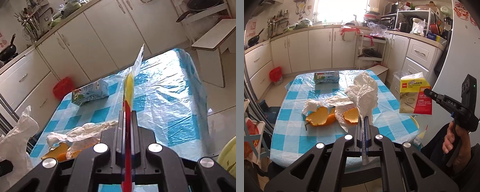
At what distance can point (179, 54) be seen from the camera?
46.3cm

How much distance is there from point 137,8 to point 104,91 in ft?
3.378

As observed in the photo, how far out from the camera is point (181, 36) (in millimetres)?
1268

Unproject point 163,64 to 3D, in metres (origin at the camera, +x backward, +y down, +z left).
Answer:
(-0.464, -0.091, -0.135)

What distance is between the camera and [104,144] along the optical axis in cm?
8.4

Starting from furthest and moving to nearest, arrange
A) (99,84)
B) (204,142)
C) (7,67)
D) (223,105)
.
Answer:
(7,67) → (223,105) → (99,84) → (204,142)

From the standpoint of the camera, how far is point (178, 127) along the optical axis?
0.266 metres

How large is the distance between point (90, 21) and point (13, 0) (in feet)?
5.132

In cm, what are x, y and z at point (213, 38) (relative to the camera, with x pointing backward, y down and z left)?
(-73.6, -29.9, -51.6)

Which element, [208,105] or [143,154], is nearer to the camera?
[143,154]

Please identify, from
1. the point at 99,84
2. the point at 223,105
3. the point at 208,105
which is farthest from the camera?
the point at 208,105

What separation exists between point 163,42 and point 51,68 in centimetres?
129.3

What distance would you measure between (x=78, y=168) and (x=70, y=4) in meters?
1.610

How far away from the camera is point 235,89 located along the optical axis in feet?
2.369

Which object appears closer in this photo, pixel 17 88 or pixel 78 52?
pixel 17 88

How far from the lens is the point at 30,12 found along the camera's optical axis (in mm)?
1844

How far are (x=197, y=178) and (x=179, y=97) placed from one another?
10.79 inches

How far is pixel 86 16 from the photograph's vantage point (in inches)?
53.26

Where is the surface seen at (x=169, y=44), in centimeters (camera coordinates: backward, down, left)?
(-135.2, -44.7, -45.0)

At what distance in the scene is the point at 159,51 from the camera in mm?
1416

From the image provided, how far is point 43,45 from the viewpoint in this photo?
163.7 cm

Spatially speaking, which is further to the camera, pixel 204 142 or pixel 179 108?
pixel 179 108

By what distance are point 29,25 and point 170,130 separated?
7.709 feet
